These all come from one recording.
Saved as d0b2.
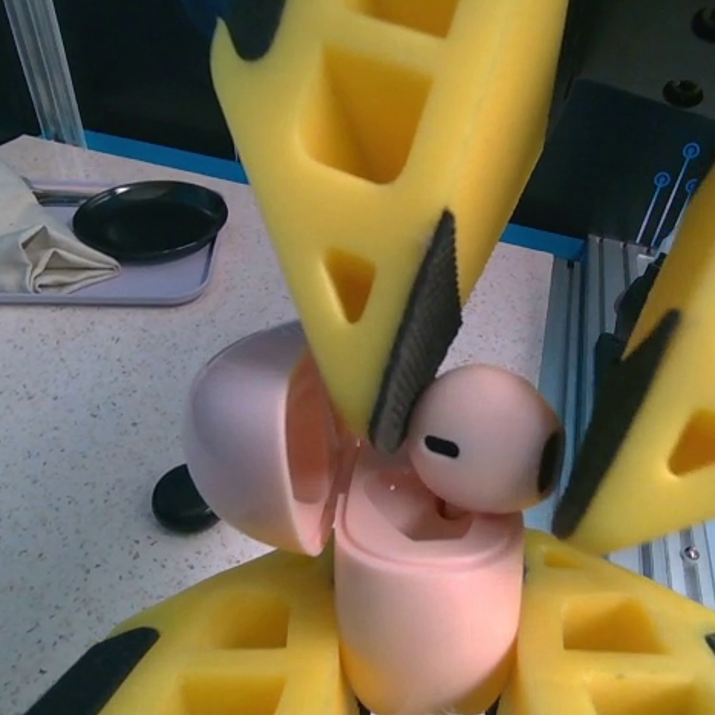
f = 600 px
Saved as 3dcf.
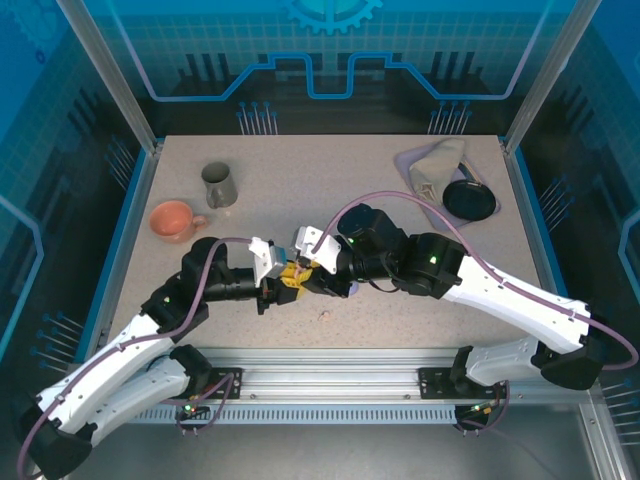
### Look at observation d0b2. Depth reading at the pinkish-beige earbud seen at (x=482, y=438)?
Approximately 0.059 meters.

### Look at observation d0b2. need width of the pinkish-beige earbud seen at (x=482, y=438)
Approximately 0.016 meters.

